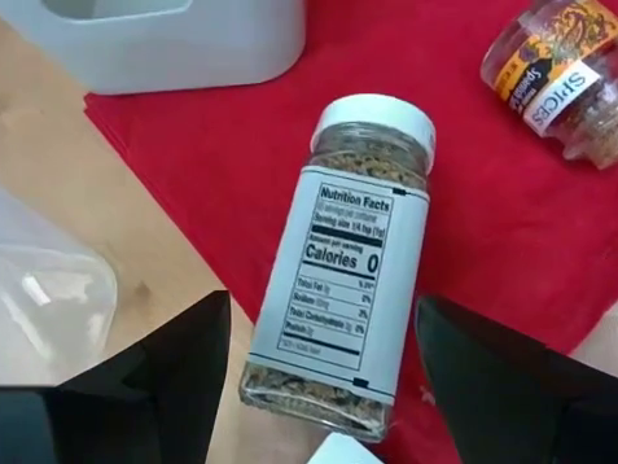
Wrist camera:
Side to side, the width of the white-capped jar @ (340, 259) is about 4.1 centimeters.
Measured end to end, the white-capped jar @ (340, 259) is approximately 10.7 centimeters.
